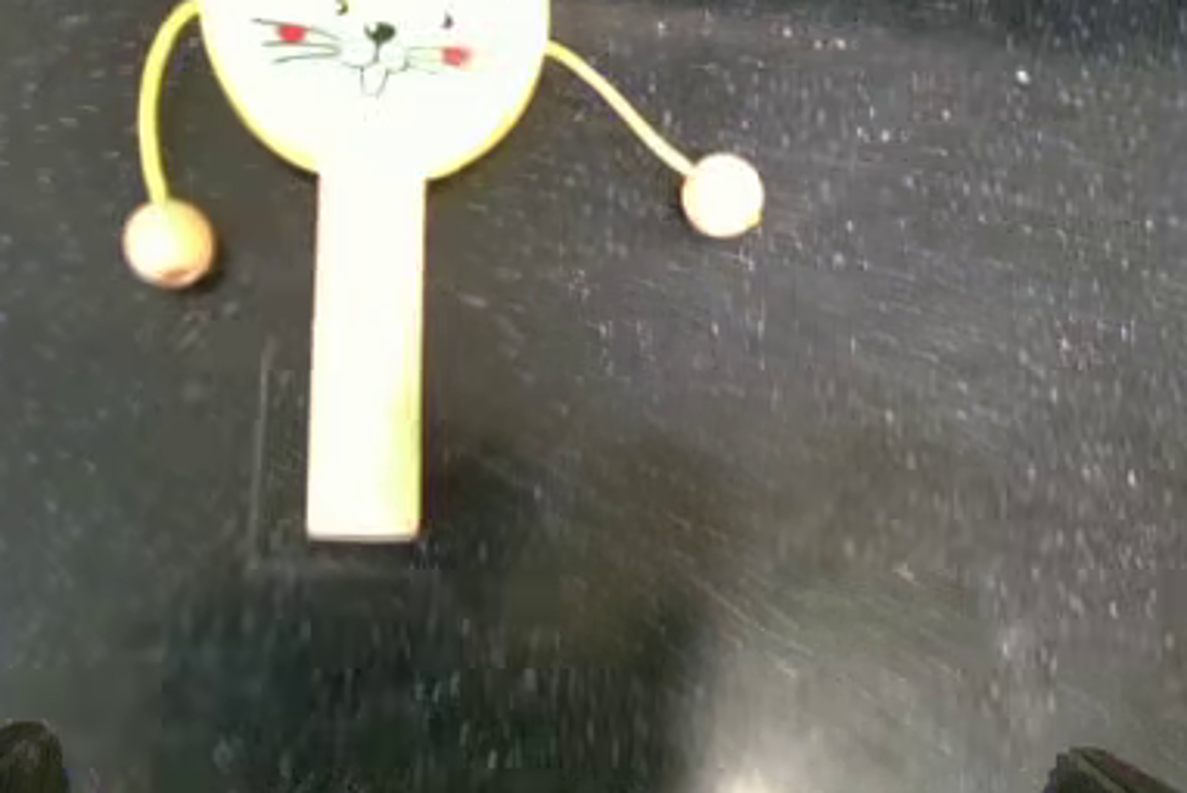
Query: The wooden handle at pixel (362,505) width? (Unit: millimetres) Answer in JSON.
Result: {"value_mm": 14}
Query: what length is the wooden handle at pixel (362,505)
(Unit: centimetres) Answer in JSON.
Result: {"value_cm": 5.2}
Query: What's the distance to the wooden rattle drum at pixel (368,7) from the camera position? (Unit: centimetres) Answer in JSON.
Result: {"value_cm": 14.4}
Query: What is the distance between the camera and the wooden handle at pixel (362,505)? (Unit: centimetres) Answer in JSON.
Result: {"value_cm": 13.2}
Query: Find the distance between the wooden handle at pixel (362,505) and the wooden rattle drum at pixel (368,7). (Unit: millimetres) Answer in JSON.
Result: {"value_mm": 71}
